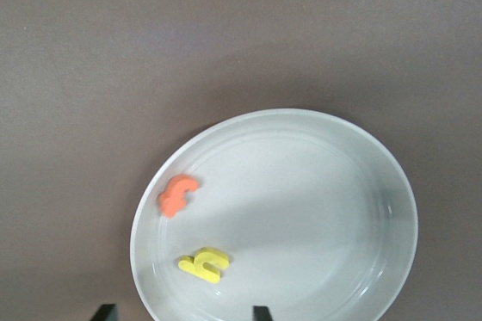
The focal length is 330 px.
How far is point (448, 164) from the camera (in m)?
0.238
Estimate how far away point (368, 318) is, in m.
0.252
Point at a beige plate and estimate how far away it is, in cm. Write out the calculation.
Pixel: (318, 215)
Opposite edges: (130, 259), (417, 213)
Apparent span = sqrt((417 - 130)^2 + (259 - 213)^2) = 291 px
Physical span ≈ 19.7 cm
Distance from the camera = focal length * physical span / apparent span = 330 * 19.7 / 291 = 22.3 cm
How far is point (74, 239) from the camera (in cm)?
24.9
